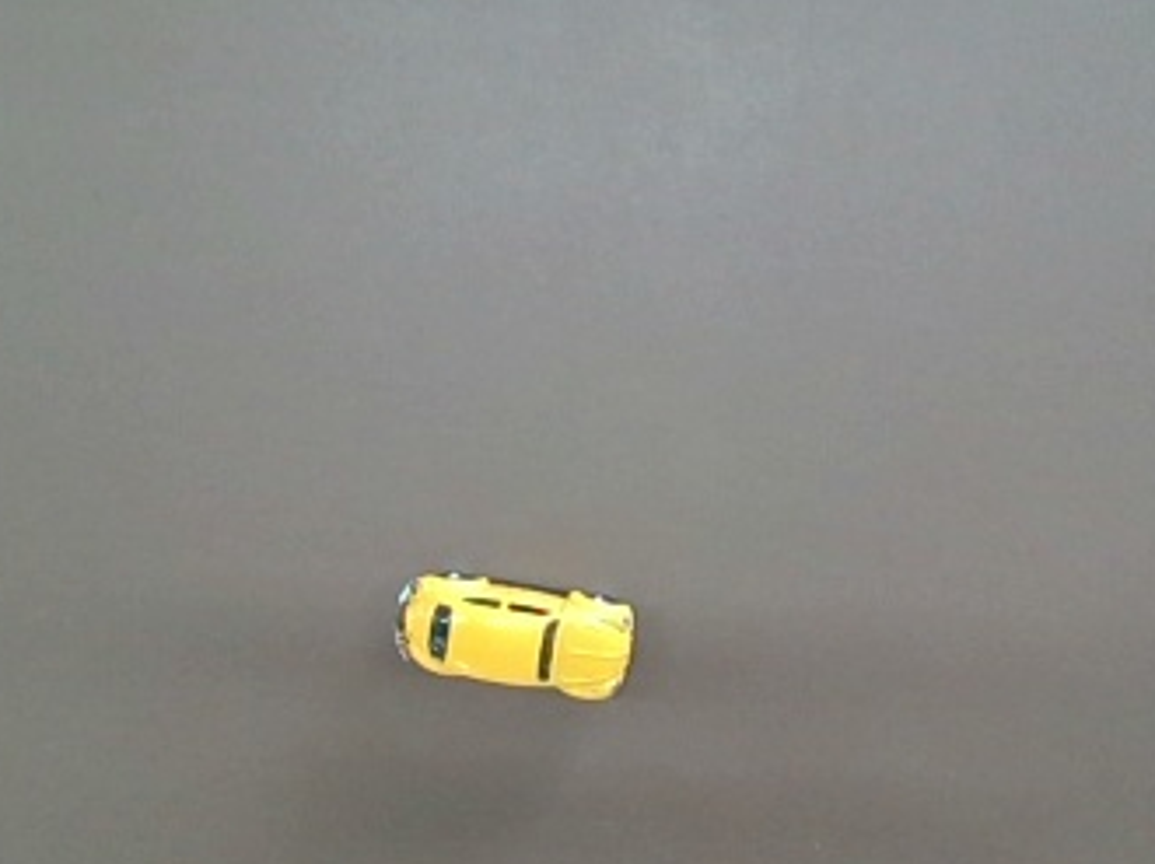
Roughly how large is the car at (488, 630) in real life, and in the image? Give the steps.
Actual size ~ 11.0 cm
Endpoints: (397, 615), (631, 654)
Size in pixels = sqrt((631 - 397)**2 + (654 - 615)**2) = 237 px
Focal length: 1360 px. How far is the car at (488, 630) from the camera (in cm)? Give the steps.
Distance = focal length * actual size / size in pixels = 1360 * 11.0 / 237 = 63.1 cm
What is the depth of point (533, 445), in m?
0.640
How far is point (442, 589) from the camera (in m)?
0.629
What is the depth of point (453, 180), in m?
0.625
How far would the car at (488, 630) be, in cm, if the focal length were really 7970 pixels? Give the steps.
Distance = focal length * actual size / size in pixels = 7970 * 11.0 / 237 = 369.9 cm
